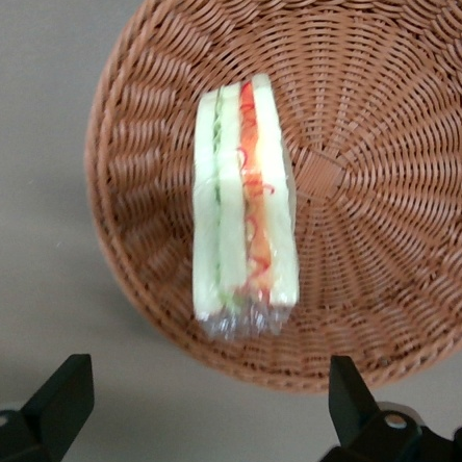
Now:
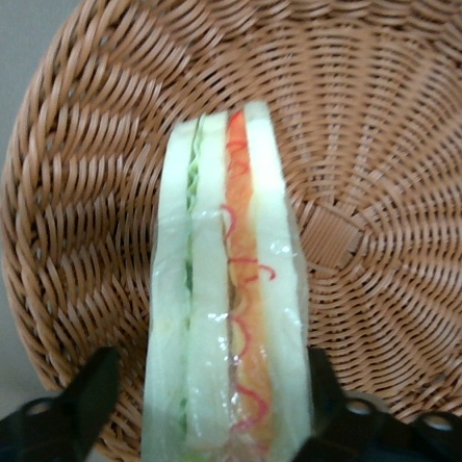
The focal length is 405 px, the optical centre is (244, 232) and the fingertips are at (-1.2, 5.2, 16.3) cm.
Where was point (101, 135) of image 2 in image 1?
[150, 105]
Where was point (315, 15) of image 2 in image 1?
[304, 4]
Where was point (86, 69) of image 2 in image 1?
[141, 57]
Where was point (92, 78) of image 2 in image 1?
[144, 63]
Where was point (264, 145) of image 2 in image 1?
[266, 106]
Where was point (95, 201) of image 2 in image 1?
[146, 153]
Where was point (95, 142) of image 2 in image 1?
[146, 110]
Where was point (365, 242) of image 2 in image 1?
[347, 178]
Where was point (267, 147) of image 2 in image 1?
[268, 107]
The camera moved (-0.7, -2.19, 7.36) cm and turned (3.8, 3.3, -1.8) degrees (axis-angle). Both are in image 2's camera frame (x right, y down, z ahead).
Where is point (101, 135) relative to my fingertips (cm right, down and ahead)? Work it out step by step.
Match in image 1: (150, 105)
Lens distortion: small
Corrected for the turn = (150, 105) rotated by (-3.8, -3.3, 1.8) degrees = (131, 129)
Parallax in x = 131 - 101 = 30 px
Pixels from centre = 131 - 244 = -113 px
Depth = (focal length * move right - pixels from centre * move ahead) / parallax = (405 * (-0.7) - (-113) * 7.36) / 30 = (-283.5 - (-831.68)) / 30 = 548.18 / 30 = 18.3 cm
Right of the camera = (x - centre x) * depth / focal length = (101 - 244) * 18.3 / 405 = -6.5 cm
Down from the camera = (y - centre y) * depth / focal length = (135 - 232) * 18.3 / 405 = -4.4 cm
From the fingertips = (right, down, depth) - fingertips = (-6.5, -4.4, 18.3) - (-1.2, 5.2, 16.3) = (-5.3, -9.6, 2.0) cm
Is that point where the fingertips would close? no
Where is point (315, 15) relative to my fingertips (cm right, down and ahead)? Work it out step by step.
Match in image 1: (304, 4)
Lens distortion: small
Corrected for the turn = (304, 4) rotated by (-3.8, -3.3, 1.8) degrees = (285, 41)
Parallax in x = 285 - 315 = -30 px
Pixels from centre = 285 - 244 = 41 px
Depth = (focal length * move right - pixels from centre * move ahead) / parallax = (405 * (-0.7) - 41 * 7.36) / (-30) = (-283.5 - 301.76) / (-30) = -585.26 / (-30) = 19.5 cm
Right of the camera ~ 3.5 cm
Down from the camera ~ -10.6 cm
From the fingertips = (right, down, depth) - fingertips = (3.5, -10.6, 19.5) - (-1.2, 5.2, 16.3) = (4.7, -15.8, 3.2) cm
Is that point where the fingertips would close? no
